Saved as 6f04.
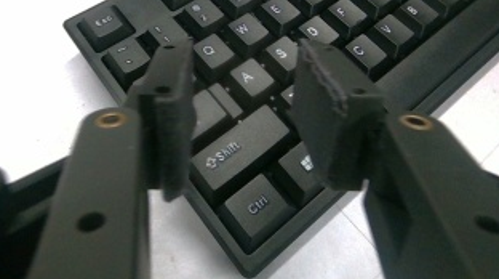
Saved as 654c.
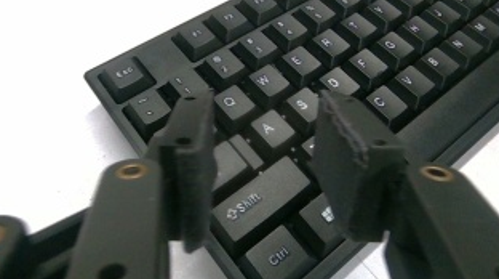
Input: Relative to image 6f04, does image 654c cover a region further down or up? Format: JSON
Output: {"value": "up"}
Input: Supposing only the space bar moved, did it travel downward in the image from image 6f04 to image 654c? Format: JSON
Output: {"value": "yes"}
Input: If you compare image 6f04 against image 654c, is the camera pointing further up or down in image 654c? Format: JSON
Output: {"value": "up"}
